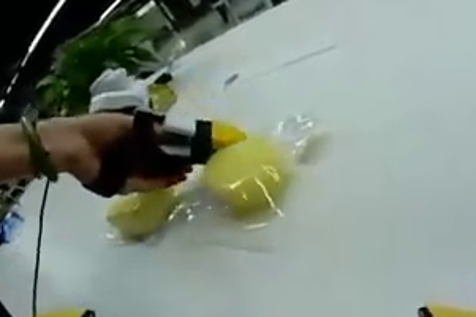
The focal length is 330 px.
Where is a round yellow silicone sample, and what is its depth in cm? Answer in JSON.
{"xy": [247, 176], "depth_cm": 29.9}
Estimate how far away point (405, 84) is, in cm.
32.9
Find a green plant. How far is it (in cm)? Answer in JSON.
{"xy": [106, 46], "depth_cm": 84.5}
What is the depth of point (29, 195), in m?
1.364
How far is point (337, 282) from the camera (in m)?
0.210
